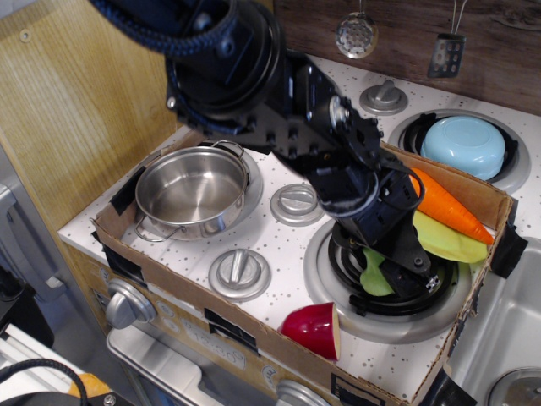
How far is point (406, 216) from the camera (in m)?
0.34
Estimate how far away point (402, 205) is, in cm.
33.9
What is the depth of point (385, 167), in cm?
31.7
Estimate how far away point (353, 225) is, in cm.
33.5
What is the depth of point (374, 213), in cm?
32.7
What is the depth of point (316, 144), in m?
0.30
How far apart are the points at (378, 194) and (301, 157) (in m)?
0.05
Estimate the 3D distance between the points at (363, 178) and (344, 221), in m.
0.05
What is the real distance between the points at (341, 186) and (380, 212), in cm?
4.3
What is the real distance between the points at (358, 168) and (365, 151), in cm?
1.4
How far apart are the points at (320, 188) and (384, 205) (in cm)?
4.8
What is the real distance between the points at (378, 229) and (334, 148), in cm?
7.3
